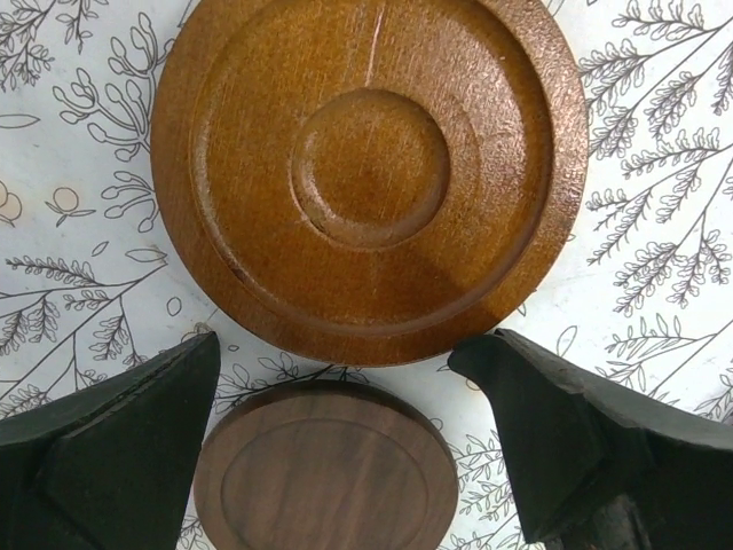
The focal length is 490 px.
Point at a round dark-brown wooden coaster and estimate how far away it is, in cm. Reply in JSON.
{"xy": [370, 125], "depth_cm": 12.1}
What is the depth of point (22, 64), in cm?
12.3
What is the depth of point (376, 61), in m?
0.115
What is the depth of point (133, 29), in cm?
12.1
